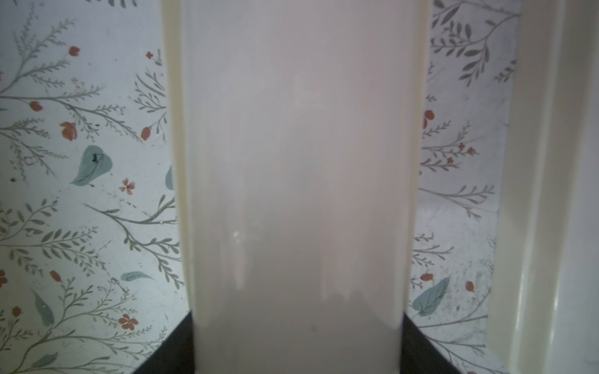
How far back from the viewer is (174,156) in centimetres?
13.9

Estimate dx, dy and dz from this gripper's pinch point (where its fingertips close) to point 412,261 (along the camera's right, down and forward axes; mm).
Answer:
(80, 0, 51)

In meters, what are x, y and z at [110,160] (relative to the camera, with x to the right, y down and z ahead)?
(-0.125, -0.014, 0.141)

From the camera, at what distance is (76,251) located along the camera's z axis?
6.04 inches

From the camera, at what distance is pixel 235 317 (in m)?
0.069

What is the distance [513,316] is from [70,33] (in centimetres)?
34.4

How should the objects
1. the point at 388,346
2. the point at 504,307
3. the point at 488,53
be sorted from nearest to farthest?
the point at 388,346
the point at 488,53
the point at 504,307

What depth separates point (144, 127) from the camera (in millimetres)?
137

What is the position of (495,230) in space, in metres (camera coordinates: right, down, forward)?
(0.133, 0.030, 0.140)

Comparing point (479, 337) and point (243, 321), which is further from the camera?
point (479, 337)

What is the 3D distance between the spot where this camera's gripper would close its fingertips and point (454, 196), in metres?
0.119

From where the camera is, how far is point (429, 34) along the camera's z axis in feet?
0.399

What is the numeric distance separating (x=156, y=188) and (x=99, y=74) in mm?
73

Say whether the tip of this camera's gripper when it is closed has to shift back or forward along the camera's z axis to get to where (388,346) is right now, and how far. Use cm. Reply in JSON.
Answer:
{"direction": "back", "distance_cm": 3.5}

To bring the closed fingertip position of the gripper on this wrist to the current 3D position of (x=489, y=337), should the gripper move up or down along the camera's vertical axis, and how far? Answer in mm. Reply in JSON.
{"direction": "down", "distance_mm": 55}

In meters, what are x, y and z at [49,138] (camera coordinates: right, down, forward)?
(-0.166, -0.028, 0.140)

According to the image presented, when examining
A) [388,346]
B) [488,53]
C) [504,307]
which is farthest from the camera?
[504,307]

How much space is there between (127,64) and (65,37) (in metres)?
0.040

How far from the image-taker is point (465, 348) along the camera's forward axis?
0.156 m

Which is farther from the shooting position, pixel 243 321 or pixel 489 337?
pixel 489 337

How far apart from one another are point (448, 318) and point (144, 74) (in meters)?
0.259

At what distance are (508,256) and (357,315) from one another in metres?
0.150

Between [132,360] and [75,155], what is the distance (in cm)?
15.5

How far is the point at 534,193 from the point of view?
0.135 meters

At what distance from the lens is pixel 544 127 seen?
0.128 meters

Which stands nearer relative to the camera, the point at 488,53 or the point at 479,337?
the point at 488,53

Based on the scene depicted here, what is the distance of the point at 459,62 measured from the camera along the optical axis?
0.405 ft
